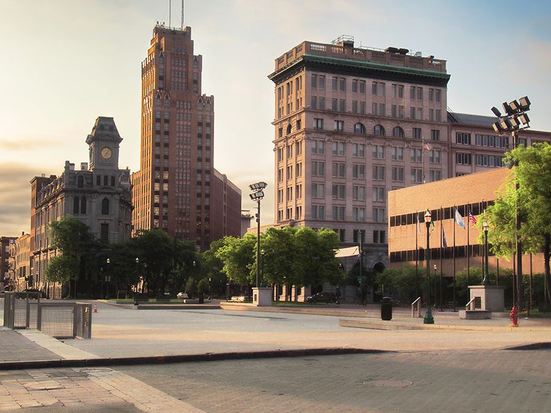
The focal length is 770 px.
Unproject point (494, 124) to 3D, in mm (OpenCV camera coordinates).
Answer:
(14961, -5583, 52371)

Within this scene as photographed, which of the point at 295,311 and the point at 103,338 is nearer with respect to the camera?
the point at 103,338

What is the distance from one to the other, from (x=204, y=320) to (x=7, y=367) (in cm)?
2839

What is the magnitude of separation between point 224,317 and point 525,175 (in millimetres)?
22456

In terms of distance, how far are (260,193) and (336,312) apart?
67.8 feet

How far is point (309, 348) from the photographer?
19.9 meters

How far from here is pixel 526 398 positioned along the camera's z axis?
12396mm

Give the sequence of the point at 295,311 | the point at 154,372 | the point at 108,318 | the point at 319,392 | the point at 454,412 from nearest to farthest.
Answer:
the point at 454,412 < the point at 319,392 < the point at 154,372 < the point at 108,318 < the point at 295,311

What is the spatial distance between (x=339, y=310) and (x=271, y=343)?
32648mm

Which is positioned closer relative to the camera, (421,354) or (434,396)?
(434,396)

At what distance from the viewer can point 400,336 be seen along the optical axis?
1061 inches

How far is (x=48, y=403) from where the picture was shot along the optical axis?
38.3 ft

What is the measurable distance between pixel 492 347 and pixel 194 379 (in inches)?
391

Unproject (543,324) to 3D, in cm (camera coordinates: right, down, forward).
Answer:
(1355, 598, 3875)

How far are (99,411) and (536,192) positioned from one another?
4564 centimetres

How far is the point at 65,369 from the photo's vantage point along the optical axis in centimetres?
1630

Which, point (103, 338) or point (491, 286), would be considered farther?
point (491, 286)

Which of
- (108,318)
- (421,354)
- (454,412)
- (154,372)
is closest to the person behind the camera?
(454,412)

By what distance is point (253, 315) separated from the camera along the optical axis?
175 ft

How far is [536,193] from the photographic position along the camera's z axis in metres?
51.8

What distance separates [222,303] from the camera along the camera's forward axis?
75837 millimetres

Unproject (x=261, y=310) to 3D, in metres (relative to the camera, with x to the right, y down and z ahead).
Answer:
(-1.18, 8.64, 63.91)

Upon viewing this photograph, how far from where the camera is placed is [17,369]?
16.2 metres
